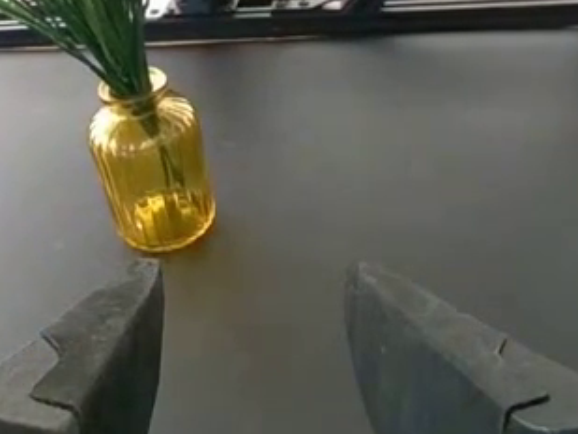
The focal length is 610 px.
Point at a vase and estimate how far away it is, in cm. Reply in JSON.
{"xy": [146, 131], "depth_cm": 30.4}
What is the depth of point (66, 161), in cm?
43.8
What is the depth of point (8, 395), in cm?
6.0
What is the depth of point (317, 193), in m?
0.370
